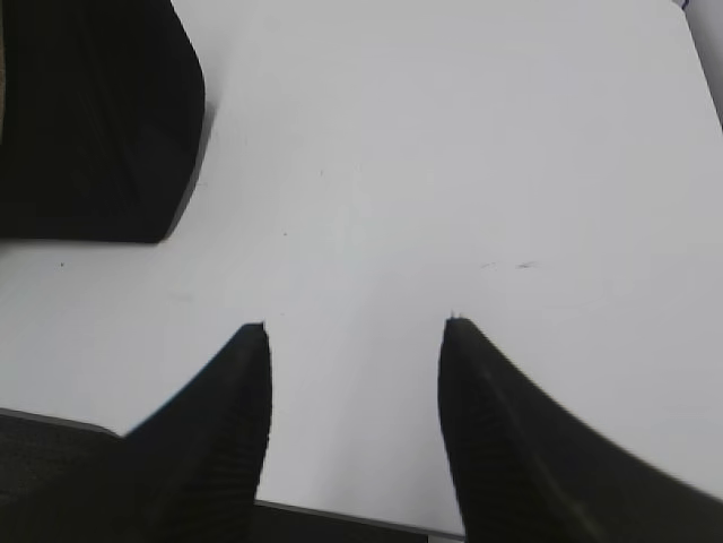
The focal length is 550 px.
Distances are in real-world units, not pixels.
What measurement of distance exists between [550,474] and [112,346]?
34.3cm

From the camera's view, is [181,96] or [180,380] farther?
[181,96]

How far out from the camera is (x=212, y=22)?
54.1 cm

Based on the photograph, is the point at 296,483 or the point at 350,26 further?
the point at 350,26

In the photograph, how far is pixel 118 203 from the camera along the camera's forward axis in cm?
35.8

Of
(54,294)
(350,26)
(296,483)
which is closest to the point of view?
(296,483)

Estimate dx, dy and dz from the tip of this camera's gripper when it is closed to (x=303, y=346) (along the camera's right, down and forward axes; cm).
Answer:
(-3.8, 3.7, 24.0)

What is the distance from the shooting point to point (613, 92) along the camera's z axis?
1.680 ft

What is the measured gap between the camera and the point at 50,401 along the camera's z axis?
33.5 centimetres

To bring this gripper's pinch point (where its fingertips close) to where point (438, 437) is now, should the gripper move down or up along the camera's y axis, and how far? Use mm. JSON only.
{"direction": "down", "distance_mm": 86}

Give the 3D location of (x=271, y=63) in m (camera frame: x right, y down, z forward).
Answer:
(-0.085, -0.172, 0.512)

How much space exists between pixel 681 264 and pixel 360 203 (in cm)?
24.1

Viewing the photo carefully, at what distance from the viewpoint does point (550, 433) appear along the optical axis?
7.8 cm

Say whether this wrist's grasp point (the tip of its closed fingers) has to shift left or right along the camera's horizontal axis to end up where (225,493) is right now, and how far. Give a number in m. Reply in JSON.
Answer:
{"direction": "left", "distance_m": 0.019}

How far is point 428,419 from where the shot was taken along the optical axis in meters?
0.34

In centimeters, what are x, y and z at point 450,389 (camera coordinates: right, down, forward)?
(1.7, 2.8, 11.1)

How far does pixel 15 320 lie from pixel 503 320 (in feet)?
1.05

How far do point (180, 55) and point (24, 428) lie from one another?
26.5cm

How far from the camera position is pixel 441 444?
331 mm

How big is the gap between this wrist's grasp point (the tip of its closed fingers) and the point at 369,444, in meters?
0.23

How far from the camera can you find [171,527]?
0.06m

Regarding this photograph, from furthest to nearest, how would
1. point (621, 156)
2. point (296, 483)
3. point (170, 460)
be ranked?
point (621, 156)
point (296, 483)
point (170, 460)

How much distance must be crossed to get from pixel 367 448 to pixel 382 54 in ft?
1.19

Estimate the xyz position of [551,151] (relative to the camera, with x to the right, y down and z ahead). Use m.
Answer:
(0.158, -0.084, 0.468)

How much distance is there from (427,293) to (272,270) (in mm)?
110

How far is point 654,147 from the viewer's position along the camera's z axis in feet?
1.56

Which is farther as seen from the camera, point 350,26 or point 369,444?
point 350,26
